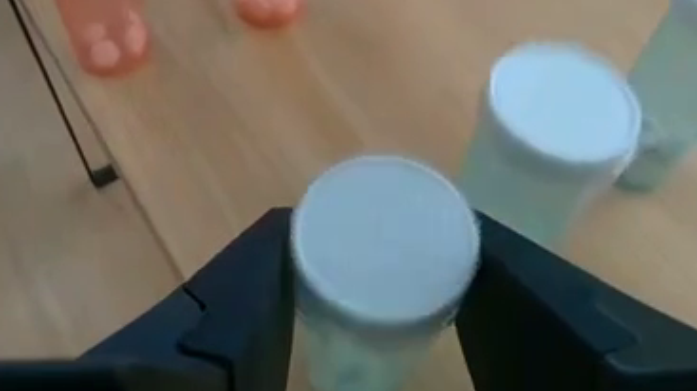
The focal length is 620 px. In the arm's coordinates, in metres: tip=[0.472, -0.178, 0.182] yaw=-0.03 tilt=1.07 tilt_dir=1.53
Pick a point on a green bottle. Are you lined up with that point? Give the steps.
Green bottle: pixel (380, 274)
Spot straight below the gripper: (379, 231)
Offset right in the picture ≈ -0.002 m
Offset up in the picture ≈ -0.017 m
Picture right, in the arm's axes = (cos(yaw), sin(yaw)) = (cos(-0.03), sin(-0.03)) = (1.000, -0.030)
Picture up, in the arm's axes = (-sin(yaw), cos(yaw)) = (0.030, 1.000)
Move = offset right * picture right + offset up * picture up = -0.002 * (1.000, -0.030) + (-0.017) * (0.030, 1.000) = (-0.003, -0.017) m
New position = tip + move = (0.472, -0.178) + (-0.003, -0.017) = (0.469, -0.195) m
Distance to move = sqrt((-0.003)^2 + (-0.017)^2) = 0.017 m
Lined up (within 0.02 m)? 0.017 < 0.02, so yes
